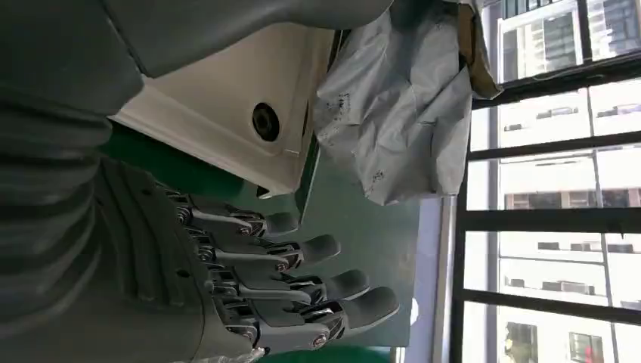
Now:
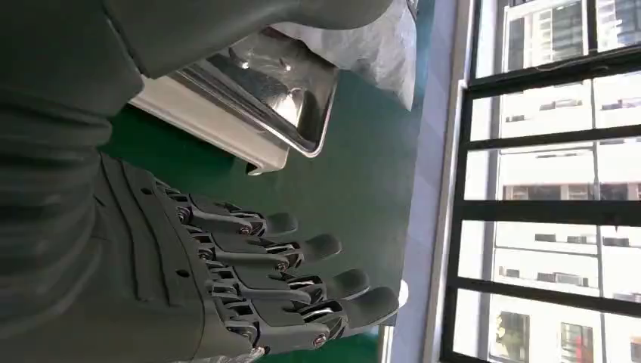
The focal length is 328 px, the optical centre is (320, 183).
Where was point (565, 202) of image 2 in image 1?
[567, 210]
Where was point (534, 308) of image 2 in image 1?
[541, 318]
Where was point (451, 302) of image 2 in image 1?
[458, 316]
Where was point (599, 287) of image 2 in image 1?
[607, 296]
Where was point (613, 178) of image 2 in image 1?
[613, 184]
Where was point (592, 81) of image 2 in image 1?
[588, 89]
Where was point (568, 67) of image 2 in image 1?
[564, 76]
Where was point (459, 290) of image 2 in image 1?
[466, 303]
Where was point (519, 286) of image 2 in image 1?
[525, 297]
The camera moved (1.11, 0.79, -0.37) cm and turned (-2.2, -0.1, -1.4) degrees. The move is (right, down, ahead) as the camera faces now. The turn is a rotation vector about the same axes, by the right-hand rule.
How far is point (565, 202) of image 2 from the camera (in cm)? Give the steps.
Same point in image 1: (567, 210)
Lens distortion: small
With the camera's turn undone = (567, 210) rotated by (2.2, 0.1, 1.4) degrees = (567, 203)
Parallax in x = 567 - 565 = 2 px, too small to triangulate
Depth by eye: about 230.0 cm
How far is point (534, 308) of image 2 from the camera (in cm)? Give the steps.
Same point in image 1: (541, 318)
Lens distortion: small
With the camera's turn undone = (541, 318) rotated by (2.2, 0.1, 1.4) degrees = (535, 309)
Parallax in x = 535 - 534 = 1 px, too small to triangulate
Depth by eye: about 231.3 cm
